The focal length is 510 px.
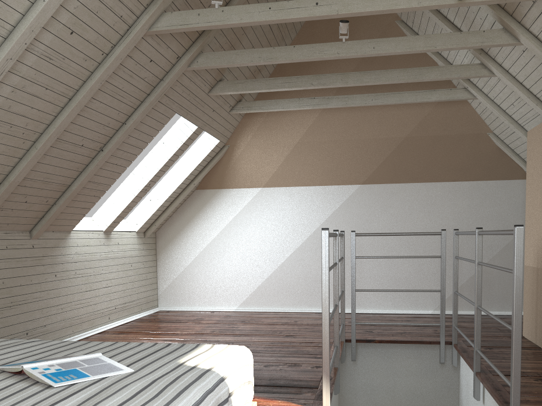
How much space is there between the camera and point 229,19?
9.05 ft

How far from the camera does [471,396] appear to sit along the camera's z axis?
3115 millimetres

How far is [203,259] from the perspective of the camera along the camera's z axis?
5.44 m

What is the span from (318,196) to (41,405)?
441 centimetres

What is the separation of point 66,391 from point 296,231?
427 cm

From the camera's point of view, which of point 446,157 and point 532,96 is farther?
point 446,157

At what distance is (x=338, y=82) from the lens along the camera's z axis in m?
3.85

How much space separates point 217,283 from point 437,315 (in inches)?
89.4

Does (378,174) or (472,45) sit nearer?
(472,45)

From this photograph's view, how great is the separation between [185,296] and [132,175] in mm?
1621

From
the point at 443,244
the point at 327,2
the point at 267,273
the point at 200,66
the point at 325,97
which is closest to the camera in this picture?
the point at 327,2

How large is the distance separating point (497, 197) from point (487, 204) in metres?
0.11

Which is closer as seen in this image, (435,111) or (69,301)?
(69,301)

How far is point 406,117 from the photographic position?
187 inches

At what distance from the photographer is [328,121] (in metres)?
4.87

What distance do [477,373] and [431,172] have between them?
8.46 feet

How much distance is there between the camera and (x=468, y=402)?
3.22 meters

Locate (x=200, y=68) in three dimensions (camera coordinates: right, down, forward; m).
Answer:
(-0.45, -0.85, 3.44)

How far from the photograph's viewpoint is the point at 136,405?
98cm

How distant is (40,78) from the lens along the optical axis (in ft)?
8.36

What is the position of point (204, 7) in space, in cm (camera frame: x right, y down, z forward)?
(-39, -113, 317)

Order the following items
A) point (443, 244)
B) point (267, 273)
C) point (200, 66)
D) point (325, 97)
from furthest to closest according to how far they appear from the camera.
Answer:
point (267, 273)
point (325, 97)
point (443, 244)
point (200, 66)

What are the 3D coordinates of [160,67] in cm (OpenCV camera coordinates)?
(-67, -82, 327)
